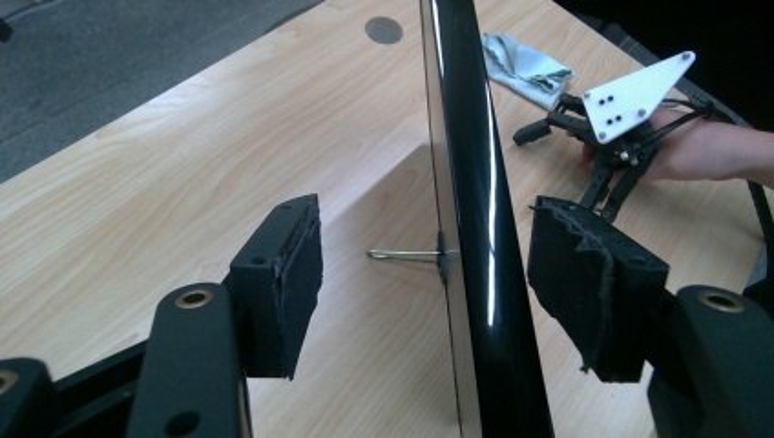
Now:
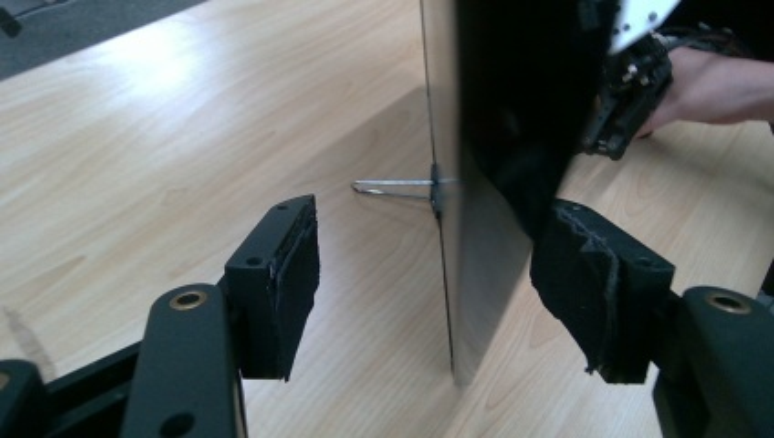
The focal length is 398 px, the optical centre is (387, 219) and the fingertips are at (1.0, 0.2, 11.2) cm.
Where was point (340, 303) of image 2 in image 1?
[362, 365]
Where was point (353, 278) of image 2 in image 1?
[371, 340]
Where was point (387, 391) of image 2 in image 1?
out of view
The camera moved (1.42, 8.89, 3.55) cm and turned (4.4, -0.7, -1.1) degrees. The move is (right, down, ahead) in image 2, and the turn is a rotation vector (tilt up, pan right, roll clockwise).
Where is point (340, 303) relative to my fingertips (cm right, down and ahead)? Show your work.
Same point in image 1: (362, 365)
Lens distortion: small
Without the rotation = (362, 365) rotated by (-4.4, 0.7, 1.1) degrees = (363, 400)
Parallax in y = 400 - 303 = 97 px
Pixels from centre = 400 - 219 = 181 px
Depth = (focal length · move down - pixels from centre · move ahead) / parallax = (398 · 8.89 - 181 · 3.55) / 97 = (3538.22 - 642.55) / 97 = 2895.67 / 97 = 29.9 cm
Right of the camera = (x - centre x) · depth / focal length = (340 - 387) · 29.9 / 398 = -3.5 cm
Down from the camera = (y - centre y) · depth / focal length = (303 - 219) · 29.9 / 398 = 6.3 cm
Offset = (right, down, depth) - fingertips = (-3.5, 6.3, 29.9) - (1.0, 0.2, 11.2) = (-4.5, 6.1, 18.7) cm
Between the fingers? no
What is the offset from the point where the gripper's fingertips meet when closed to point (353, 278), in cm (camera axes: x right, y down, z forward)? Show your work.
Same point in image 1: (371, 340)
Lens distortion: small
Without the rotation = (371, 340) rotated by (-4.4, 0.7, 1.1) degrees = (373, 374)
Parallax in y = 374 - 278 = 96 px
Pixels from centre = 374 - 219 = 155 px
Depth = (focal length · move down - pixels from centre · move ahead) / parallax = (398 · 8.89 - 155 · 3.55) / 96 = (3538.22 - 550.25) / 96 = 2987.97 / 96 = 31.1 cm
Right of the camera = (x - centre x) · depth / focal length = (353 - 387) · 31.1 / 398 = -2.7 cm
Down from the camera = (y - centre y) · depth / focal length = (278 - 219) · 31.1 / 398 = 4.6 cm
Offset = (right, down, depth) - fingertips = (-2.7, 4.6, 31.1) - (1.0, 0.2, 11.2) = (-3.7, 4.4, 19.9) cm
Between the fingers? no
